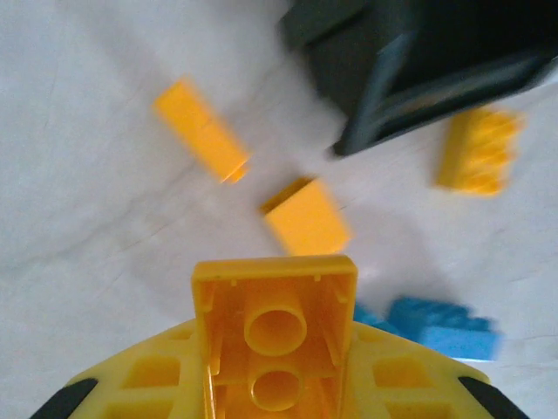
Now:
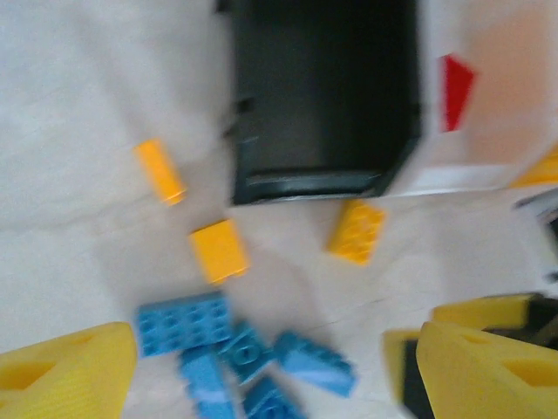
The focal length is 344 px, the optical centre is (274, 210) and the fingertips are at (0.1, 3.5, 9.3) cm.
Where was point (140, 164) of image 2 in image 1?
[164, 128]
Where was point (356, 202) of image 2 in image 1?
[482, 110]
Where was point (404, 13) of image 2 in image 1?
out of view
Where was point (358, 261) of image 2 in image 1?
[489, 192]
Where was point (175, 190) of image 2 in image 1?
[238, 159]
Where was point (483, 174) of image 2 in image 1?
out of view
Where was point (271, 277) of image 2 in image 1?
[373, 237]
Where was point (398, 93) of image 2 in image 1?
out of view
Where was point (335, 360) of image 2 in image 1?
[470, 321]
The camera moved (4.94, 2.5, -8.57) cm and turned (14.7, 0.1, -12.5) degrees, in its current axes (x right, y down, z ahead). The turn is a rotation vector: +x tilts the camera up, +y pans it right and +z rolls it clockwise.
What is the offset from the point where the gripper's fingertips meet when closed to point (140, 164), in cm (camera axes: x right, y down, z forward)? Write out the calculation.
In image 1: (164, 128)
Lens distortion: small
Corrected for the turn = (164, 128) rotated by (-14.7, -0.1, 12.5) degrees = (177, 196)
Parallax in x = 177 - 140 = 37 px
Pixels from centre = 177 - 274 = -97 px
Depth = (focal length * move right - pixels from centre * move ahead) / parallax = (344 * 4.94 - (-97) * (-8.57)) / 37 = (1699.36 - 831.29) / 37 = 868.07 / 37 = 23.5 cm
Right of the camera = (x - centre x) * depth / focal length = (140 - 274) * 23.5 / 344 = -9.2 cm
Down from the camera = (y - centre y) * depth / focal length = (164 - 210) * 23.5 / 344 = -3.1 cm
From the fingertips = (right, down, depth) - fingertips = (-9.2, -3.1, 23.5) - (0.1, 3.5, 9.3) = (-9.3, -6.6, 14.2) cm
Between the fingers? no
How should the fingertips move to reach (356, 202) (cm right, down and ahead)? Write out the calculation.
In image 1: (482, 110)
Lens distortion: small
Corrected for the turn = (482, 110) rotated by (-14.7, -0.1, 12.5) degrees = (483, 246)
Parallax in x = 483 - 356 = 127 px
Pixels from centre = 483 - 274 = 209 px
Depth = (focal length * move right - pixels from centre * move ahead) / parallax = (344 * 4.94 - 209 * (-8.57)) / 127 = (1699.36 - (-1791.13)) / 127 = 3490.49 / 127 = 27.5 cm
Right of the camera = (x - centre x) * depth / focal length = (356 - 274) * 27.5 / 344 = 6.6 cm
Down from the camera = (y - centre y) * depth / focal length = (202 - 210) * 27.5 / 344 = -0.6 cm
From the fingertips = (right, down, depth) - fingertips = (6.6, -0.6, 27.5) - (0.1, 3.5, 9.3) = (6.5, -4.1, 18.2) cm
Between the fingers? no
